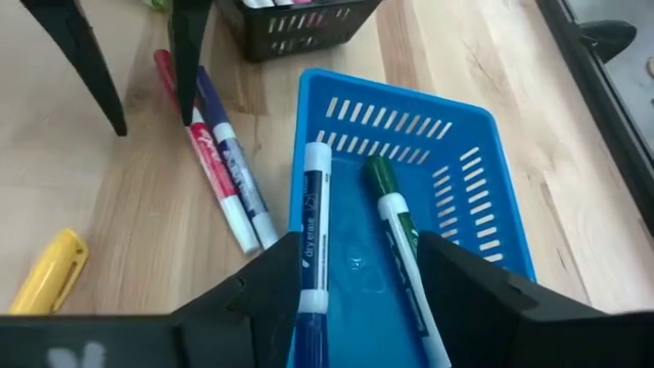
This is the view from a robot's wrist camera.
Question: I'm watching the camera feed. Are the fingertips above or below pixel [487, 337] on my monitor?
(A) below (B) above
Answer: (B) above

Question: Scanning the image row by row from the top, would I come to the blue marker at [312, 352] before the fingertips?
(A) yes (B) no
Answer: (B) no

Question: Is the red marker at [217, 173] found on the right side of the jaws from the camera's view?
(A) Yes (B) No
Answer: (B) No

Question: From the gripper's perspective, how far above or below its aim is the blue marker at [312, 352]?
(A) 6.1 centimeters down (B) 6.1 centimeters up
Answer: (A) 6.1 centimeters down

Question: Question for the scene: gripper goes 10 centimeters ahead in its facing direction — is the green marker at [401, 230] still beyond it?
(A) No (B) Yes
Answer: (A) No

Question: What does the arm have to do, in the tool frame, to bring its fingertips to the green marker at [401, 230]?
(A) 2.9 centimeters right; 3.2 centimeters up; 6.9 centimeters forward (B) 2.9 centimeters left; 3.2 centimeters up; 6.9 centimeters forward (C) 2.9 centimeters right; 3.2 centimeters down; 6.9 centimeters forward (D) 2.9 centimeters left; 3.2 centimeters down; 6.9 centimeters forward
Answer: (C) 2.9 centimeters right; 3.2 centimeters down; 6.9 centimeters forward

